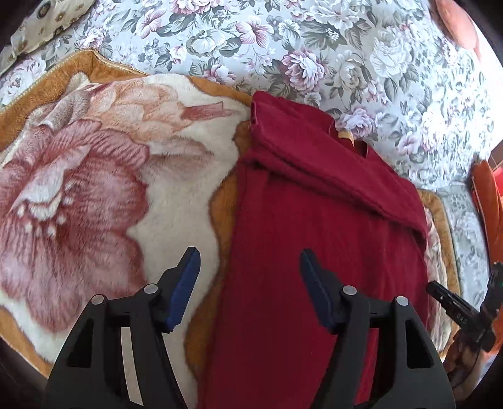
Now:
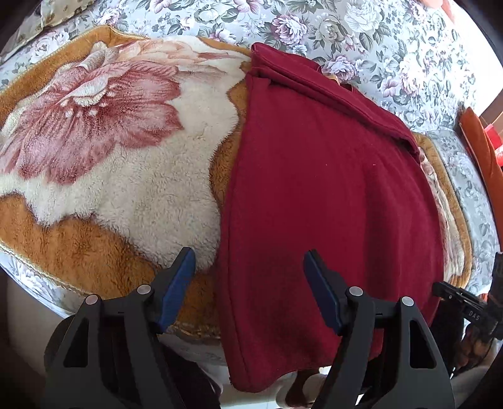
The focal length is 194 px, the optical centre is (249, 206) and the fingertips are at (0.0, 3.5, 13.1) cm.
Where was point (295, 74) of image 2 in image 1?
[303, 160]
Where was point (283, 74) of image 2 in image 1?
[288, 162]
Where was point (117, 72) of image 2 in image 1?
[74, 158]
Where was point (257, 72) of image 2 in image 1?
[253, 162]
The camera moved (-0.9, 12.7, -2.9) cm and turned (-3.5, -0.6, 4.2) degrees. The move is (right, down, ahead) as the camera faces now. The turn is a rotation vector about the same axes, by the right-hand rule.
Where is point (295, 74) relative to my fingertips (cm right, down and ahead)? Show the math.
Same point in image 1: (303, 160)
Lens distortion: too large to triangulate
Estimated depth ≈ 23.3 cm
Right of the camera ≈ 6.9 cm
Down from the camera ≈ -19.5 cm
Offset = (right, down, depth) - fingertips = (6.9, -19.5, 23.3) - (0.0, 3.5, 13.1) = (6.9, -23.0, 10.2) cm
Between the fingers? no
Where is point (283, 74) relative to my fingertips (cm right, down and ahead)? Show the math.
Same point in image 1: (288, 162)
Lens distortion: too large to triangulate
Estimated depth ≈ 22.8 cm
Right of the camera ≈ 5.0 cm
Down from the camera ≈ -18.9 cm
Offset = (right, down, depth) - fingertips = (5.0, -18.9, 22.8) - (0.0, 3.5, 13.1) = (5.0, -22.4, 9.7) cm
Between the fingers? no
